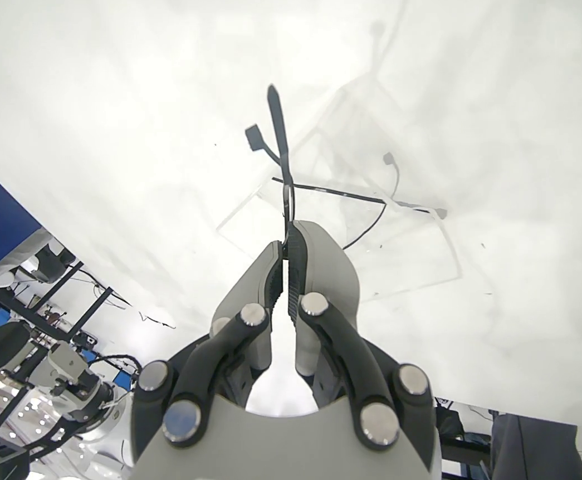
[request] hey which is further back, the spot at x=99, y=45 or the spot at x=475, y=360
[reply] The spot at x=475, y=360
[request] hey which is further back, the spot at x=72, y=216 or the spot at x=163, y=54
[reply] The spot at x=72, y=216
[request] hey which is further back, the spot at x=346, y=248 or the spot at x=557, y=218
[reply] The spot at x=346, y=248
[request] The spot at x=460, y=327 is how far from the camera? No need to be exact.
[reply] About 218 mm
